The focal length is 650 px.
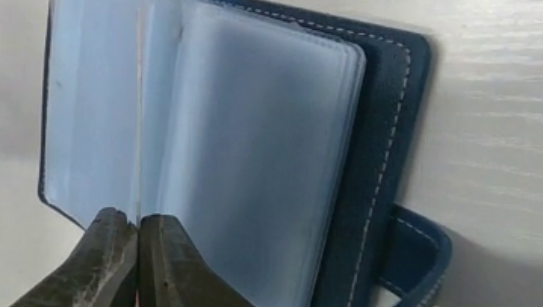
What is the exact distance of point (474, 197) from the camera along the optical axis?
15.6 cm

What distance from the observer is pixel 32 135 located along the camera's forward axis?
11.29 inches

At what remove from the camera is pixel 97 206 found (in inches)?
9.71

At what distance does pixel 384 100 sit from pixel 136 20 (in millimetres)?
94

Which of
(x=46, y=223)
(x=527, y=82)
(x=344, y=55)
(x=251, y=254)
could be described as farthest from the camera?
(x=46, y=223)

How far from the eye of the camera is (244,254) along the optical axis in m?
0.195

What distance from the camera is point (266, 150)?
184 mm

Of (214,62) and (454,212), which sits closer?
(454,212)

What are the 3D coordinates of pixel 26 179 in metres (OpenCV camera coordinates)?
(-0.116, 0.012, 0.296)

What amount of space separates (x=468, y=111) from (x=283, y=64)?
4.9 centimetres

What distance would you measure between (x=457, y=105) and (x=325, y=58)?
0.110ft

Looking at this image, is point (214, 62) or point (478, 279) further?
point (214, 62)

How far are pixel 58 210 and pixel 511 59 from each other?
0.621ft

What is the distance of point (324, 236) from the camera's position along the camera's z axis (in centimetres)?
17.8

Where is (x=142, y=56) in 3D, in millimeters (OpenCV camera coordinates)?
(-44, -33, 216)

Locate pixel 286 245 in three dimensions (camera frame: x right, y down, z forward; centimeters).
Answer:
(0.3, 2.5, 18.4)

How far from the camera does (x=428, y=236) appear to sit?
6.39 inches

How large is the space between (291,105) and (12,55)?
171mm

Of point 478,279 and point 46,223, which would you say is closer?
point 478,279

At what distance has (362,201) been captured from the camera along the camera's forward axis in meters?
0.172

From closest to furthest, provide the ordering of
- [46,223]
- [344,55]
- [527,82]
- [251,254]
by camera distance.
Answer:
[527,82] → [344,55] → [251,254] → [46,223]

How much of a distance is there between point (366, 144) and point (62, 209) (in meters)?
0.147

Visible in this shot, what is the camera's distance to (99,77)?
23.3 centimetres
